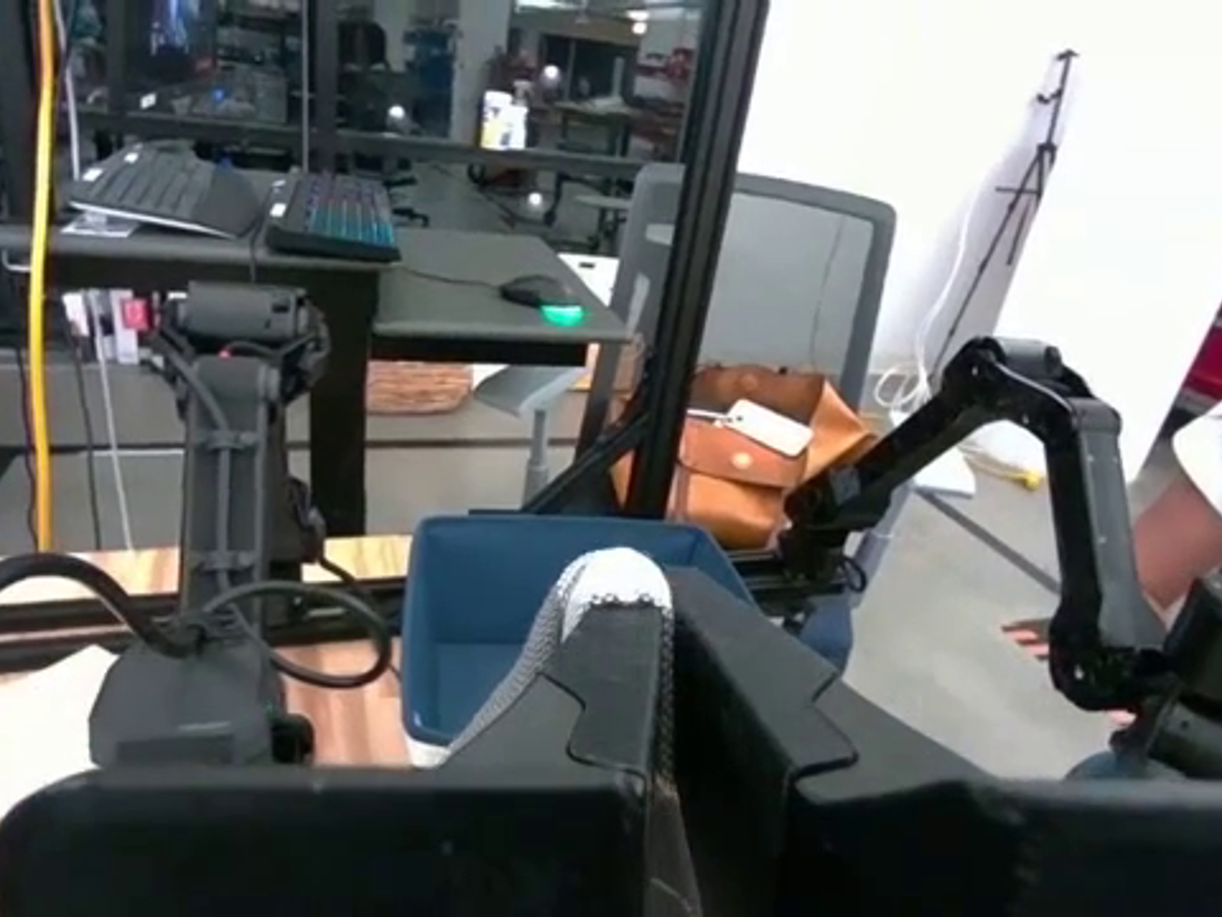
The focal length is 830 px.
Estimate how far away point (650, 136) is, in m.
3.245
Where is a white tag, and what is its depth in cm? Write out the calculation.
Position in the image: (754, 421)
Edges: (732, 408), (805, 445)
Apparent span = sqrt((805 - 732)**2 + (445 - 408)**2) = 82 px
Physical span ~ 12.3 cm
Depth = focal length * physical span / apparent span = 830 * 12.3 / 82 = 124.5 cm
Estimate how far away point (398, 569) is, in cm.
84.1
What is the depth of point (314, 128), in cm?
285.1
